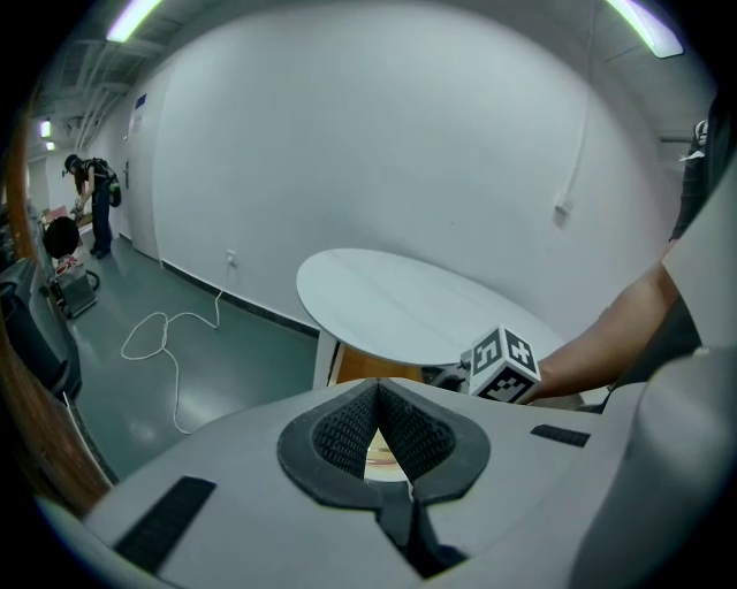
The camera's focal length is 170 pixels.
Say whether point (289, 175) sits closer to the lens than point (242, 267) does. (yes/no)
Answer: yes
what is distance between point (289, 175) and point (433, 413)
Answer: 1.024m
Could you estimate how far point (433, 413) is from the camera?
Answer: 0.064m
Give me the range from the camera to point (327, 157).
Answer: 0.669m
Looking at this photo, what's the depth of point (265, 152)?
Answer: 0.676m
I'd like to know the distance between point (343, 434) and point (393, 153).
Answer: 0.882m
